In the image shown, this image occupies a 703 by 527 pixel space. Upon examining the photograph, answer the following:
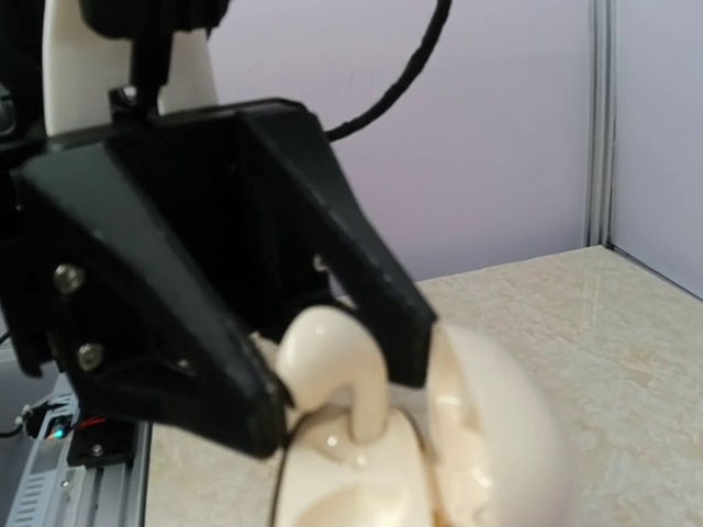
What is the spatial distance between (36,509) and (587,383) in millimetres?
558

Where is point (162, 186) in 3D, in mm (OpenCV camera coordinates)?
(-46, -19, 135)

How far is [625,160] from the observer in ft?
2.778

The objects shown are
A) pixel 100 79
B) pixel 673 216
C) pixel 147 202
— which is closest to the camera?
pixel 147 202

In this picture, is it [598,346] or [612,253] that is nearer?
[598,346]

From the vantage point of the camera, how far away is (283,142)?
0.443 feet

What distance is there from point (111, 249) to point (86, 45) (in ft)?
0.218

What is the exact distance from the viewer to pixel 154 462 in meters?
0.511

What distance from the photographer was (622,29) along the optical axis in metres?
0.774

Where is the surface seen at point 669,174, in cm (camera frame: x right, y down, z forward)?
(47.7, -13.3, 75.3)

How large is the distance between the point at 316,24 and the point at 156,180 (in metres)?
0.648

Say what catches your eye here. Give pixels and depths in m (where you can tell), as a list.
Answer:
- earbud [330, 351]: 0.094 m
- case [494, 439]

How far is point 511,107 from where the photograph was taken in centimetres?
82.4

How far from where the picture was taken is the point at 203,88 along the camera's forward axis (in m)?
0.154

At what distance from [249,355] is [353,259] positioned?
0.036m

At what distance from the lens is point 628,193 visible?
2.807 ft

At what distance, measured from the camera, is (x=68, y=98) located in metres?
0.133

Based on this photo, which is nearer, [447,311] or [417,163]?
[447,311]
